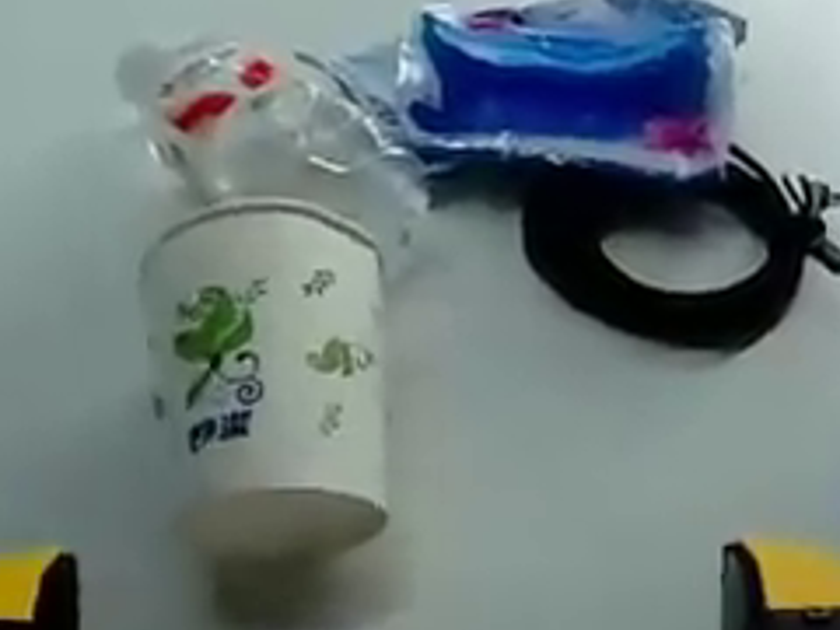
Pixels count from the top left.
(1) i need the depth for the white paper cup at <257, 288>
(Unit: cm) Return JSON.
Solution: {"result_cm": 18.2}
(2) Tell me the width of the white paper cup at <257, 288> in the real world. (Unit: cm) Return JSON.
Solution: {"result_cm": 5.7}
